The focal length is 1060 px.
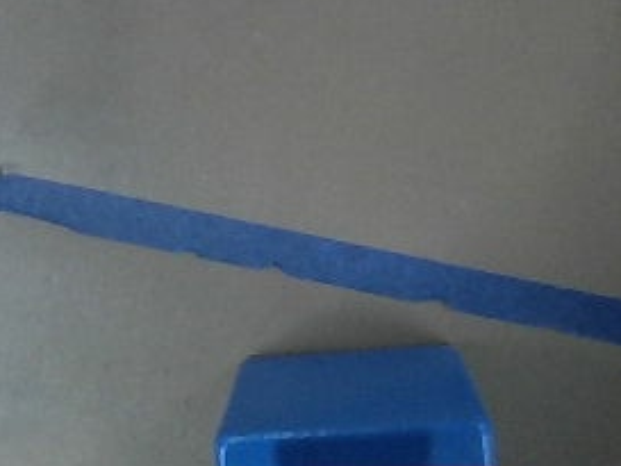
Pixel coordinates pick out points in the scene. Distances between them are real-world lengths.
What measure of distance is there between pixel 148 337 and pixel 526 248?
8.4 cm

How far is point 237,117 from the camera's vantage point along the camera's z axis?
0.733 ft

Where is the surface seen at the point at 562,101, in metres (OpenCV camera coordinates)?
(0.052, -0.027, 0.222)

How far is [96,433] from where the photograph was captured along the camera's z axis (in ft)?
0.772

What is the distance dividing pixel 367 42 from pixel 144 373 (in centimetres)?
8.6

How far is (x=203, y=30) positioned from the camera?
22.1 centimetres

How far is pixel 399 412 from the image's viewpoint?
19.0 cm

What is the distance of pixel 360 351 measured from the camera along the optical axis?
229mm

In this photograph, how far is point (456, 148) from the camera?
22.4 centimetres

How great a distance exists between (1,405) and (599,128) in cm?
14.3

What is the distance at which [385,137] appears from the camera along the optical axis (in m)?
0.224

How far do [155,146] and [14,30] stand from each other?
0.120 feet

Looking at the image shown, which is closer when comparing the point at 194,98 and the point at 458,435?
the point at 458,435

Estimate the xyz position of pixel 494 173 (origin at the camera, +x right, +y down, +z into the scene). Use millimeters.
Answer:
(38, -12, 224)

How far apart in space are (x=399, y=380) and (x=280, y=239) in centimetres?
4.1

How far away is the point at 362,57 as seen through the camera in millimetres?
221

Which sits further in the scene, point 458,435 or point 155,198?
point 155,198

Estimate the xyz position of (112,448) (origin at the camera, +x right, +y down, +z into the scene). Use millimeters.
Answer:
(-45, 49, 236)

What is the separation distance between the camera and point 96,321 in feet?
0.758
